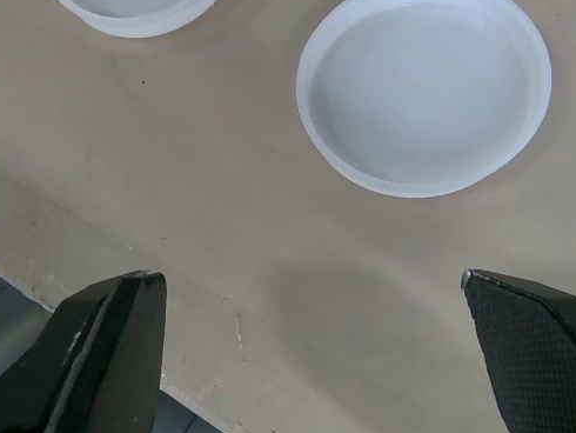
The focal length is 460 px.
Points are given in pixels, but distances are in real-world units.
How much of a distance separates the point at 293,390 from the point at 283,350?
12 mm

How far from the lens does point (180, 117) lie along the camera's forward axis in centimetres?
16.0

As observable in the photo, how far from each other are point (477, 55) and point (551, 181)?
0.04 metres

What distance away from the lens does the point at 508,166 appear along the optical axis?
141 mm

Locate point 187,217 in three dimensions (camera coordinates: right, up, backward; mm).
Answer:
(-33, 0, -151)

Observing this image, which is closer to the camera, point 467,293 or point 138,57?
point 467,293

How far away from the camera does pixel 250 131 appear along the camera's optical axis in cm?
15.6

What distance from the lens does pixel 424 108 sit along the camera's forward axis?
14.5cm

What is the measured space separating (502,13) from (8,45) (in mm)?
176

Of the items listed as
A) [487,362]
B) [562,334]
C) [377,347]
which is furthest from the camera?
[377,347]

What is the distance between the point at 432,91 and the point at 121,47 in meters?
0.11

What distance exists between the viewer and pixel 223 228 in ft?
0.49

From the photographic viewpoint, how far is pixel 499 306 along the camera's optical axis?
0.09 m

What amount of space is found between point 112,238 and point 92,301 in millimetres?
84

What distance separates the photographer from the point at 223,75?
0.531 ft

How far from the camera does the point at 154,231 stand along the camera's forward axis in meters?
0.15

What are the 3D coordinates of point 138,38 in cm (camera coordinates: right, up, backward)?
(-5.4, 6.4, -16.7)

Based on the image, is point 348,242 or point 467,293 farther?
point 348,242

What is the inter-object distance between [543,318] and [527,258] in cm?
6.7

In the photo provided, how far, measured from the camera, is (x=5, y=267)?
0.509 ft

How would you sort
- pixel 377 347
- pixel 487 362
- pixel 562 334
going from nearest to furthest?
pixel 562 334, pixel 487 362, pixel 377 347

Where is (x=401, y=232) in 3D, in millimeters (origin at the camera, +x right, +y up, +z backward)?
(35, -5, -142)

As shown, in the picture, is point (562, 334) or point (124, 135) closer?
point (562, 334)
